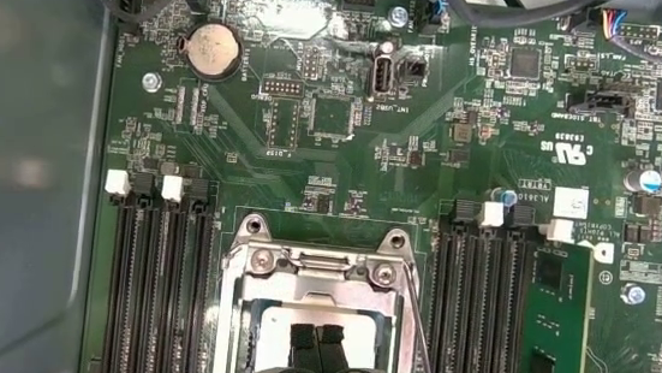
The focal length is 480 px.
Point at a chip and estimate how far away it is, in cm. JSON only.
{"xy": [526, 59], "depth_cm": 18.6}
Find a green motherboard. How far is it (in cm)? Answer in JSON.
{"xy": [347, 118], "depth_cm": 18.7}
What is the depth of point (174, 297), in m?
0.18
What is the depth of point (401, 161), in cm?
18.6
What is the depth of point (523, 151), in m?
0.19
